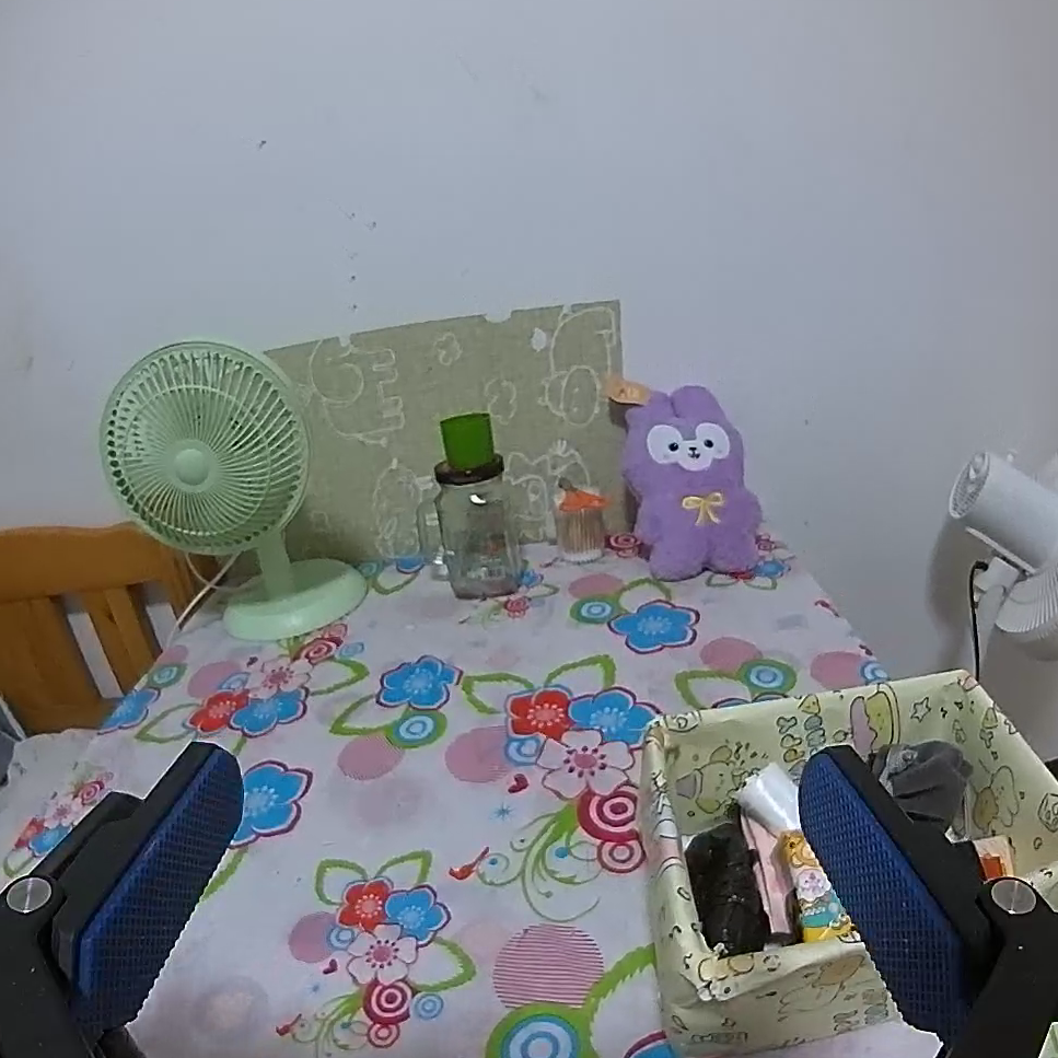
Mirror this picture across its vertical midline: is the patterned storage box @ (753, 997) now left or right of centre? left
Which side of the green desk fan, right or left from the camera's view, is nearer to the purple plush rabbit for a hand to reach in? right
With columns numbered from the left edge, is the column shift that would bring the green desk fan to the centre negative or positive? positive
